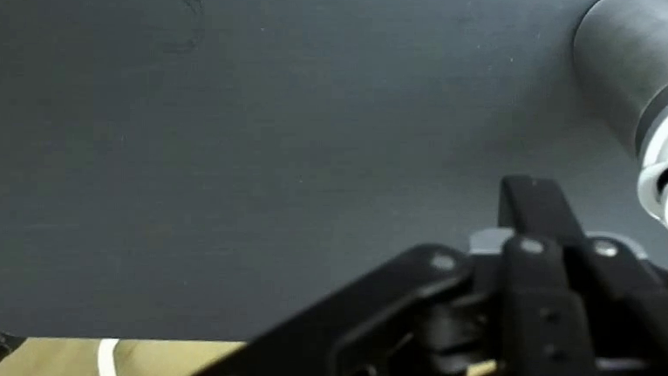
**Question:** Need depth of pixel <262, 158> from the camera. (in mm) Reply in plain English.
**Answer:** I'd estimate 613 millimetres.

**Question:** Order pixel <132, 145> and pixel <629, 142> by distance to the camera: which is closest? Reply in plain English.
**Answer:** Pixel <629, 142>, by the look of it.

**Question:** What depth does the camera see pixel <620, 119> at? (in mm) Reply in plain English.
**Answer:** The depth is 359 millimetres.

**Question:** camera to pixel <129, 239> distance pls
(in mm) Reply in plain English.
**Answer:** The depth is 688 millimetres.

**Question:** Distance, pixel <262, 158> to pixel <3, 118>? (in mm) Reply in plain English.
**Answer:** About 248 millimetres apart.

